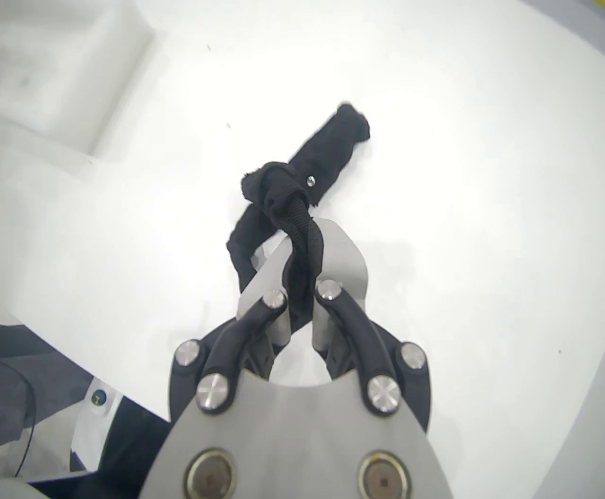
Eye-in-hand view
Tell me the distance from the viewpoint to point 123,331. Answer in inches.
8.2
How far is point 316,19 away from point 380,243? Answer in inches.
9.7
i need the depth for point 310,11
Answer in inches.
9.0
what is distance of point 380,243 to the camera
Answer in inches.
8.3
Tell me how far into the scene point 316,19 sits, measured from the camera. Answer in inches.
9.0
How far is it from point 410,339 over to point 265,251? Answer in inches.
6.1
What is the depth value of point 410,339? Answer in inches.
7.9
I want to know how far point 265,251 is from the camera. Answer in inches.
8.2
